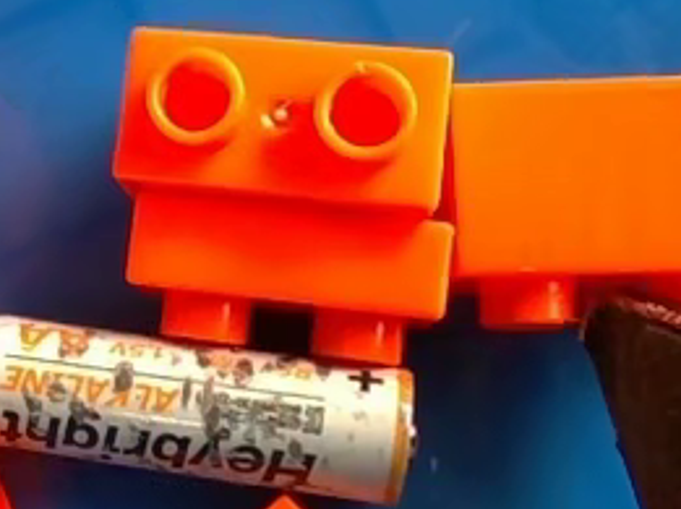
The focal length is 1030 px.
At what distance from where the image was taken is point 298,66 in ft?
0.310

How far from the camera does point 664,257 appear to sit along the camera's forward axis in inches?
3.82

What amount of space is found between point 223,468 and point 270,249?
0.068 ft

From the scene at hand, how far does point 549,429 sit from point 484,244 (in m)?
0.024

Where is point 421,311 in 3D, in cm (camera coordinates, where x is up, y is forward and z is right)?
(-0.5, 9.6, 0.7)

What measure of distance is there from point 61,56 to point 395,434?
0.055m

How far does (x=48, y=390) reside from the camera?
93 mm

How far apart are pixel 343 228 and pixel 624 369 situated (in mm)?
28

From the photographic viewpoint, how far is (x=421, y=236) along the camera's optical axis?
0.096 m

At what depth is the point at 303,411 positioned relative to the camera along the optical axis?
9.4 centimetres

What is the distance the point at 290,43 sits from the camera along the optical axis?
0.095 m

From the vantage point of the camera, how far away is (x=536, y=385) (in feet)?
0.366

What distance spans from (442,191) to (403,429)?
0.073ft

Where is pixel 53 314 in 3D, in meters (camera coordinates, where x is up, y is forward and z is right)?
(-0.006, 0.108, -0.031)

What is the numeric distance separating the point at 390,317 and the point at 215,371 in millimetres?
17

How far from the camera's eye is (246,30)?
114 mm

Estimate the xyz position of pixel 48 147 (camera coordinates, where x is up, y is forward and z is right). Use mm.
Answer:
(12, 110, -32)

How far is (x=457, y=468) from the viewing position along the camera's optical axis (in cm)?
10.9
